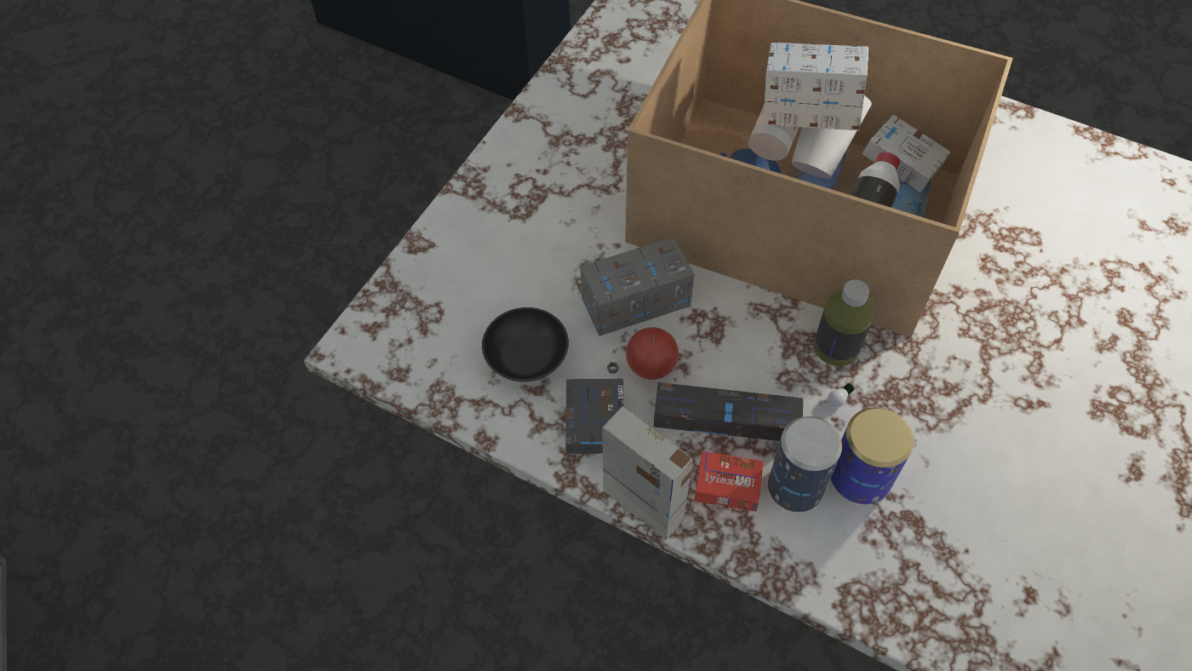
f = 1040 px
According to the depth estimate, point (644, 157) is 4.2ft from the camera.
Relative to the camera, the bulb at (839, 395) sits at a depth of 4.2ft.
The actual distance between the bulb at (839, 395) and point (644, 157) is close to 1.2ft.
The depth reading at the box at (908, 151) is 4.5ft.
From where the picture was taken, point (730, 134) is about 5.0ft away.
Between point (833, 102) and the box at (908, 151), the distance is 0.5ft.
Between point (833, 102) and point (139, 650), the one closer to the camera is point (833, 102).
